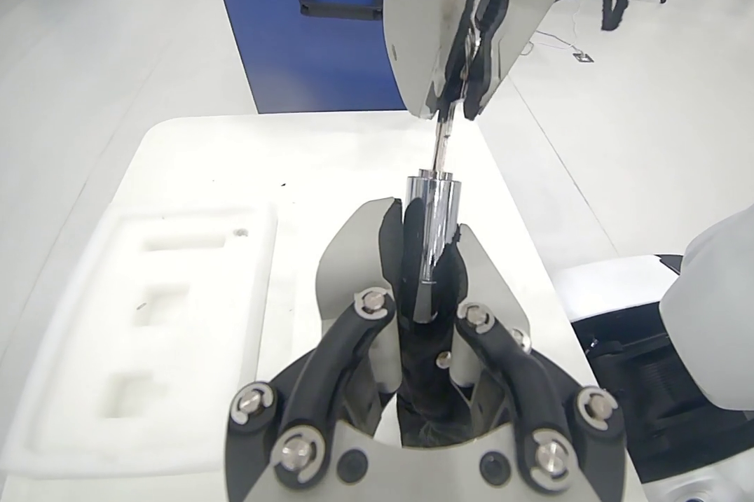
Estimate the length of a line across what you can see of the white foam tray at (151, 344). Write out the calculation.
Real size ≈ 29.4 cm
Opposite edges: (106, 476), (201, 210)
Size in the image = √((201 − 106)² + (476 − 210)²) = 282 px
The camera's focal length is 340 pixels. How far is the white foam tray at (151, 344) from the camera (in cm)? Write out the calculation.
Depth = focal length × real size / size in the image = 340 × 29.4 / 282 = 35.4 cm
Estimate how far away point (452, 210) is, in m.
0.117
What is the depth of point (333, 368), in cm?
7.4
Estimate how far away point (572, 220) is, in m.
1.375
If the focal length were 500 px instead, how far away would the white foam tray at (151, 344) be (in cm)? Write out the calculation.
Depth = focal length × real size / size in the image = 500 × 29.4 / 282 = 52.1 cm
